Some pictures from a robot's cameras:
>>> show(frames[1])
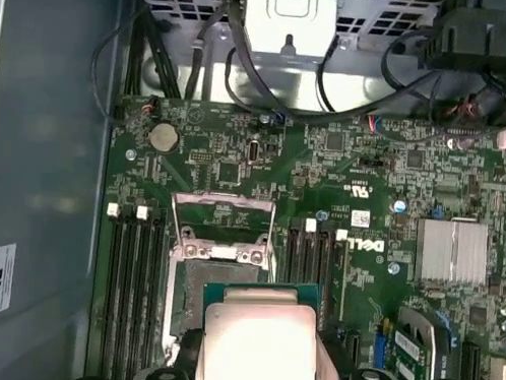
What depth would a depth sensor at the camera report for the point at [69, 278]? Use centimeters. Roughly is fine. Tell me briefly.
25 centimetres, roughly.
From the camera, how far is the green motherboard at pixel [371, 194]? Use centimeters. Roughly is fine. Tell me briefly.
Estimated at 29 centimetres.
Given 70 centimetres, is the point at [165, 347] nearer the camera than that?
yep
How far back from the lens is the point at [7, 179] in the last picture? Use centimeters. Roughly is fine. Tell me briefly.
17 centimetres or so.
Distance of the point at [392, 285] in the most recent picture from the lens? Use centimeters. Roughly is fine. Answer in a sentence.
Its depth is about 29 centimetres.
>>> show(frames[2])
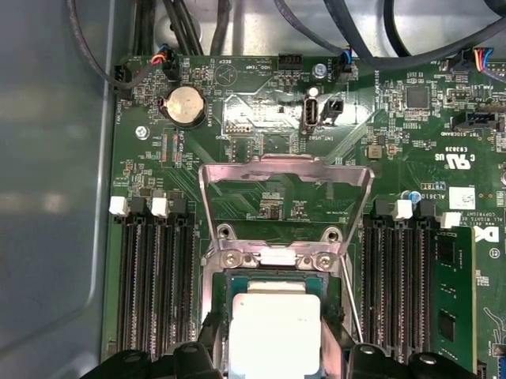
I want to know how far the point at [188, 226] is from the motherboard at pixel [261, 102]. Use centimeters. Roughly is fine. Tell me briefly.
Approximately 8 centimetres.
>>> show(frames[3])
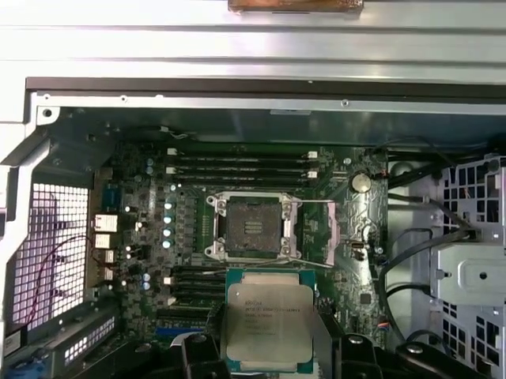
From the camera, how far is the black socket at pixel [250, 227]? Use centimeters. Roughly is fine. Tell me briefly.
Roughly 34 centimetres from the viewpoint.
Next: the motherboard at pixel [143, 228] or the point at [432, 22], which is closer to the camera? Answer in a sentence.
Pretty sure it's the point at [432, 22].
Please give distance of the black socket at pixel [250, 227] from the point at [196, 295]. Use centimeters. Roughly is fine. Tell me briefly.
About 9 centimetres apart.
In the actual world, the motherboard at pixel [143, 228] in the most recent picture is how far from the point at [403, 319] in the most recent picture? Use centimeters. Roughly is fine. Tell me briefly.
About 30 centimetres, straight-line.
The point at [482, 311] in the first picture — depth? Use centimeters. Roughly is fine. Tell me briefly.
Approximately 29 centimetres.
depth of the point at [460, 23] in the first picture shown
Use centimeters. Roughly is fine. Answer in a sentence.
It's 22 centimetres away.
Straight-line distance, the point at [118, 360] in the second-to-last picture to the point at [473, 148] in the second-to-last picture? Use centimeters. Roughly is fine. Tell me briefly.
Around 19 centimetres, point to point.
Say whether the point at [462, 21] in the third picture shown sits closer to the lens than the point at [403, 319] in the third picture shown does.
yep
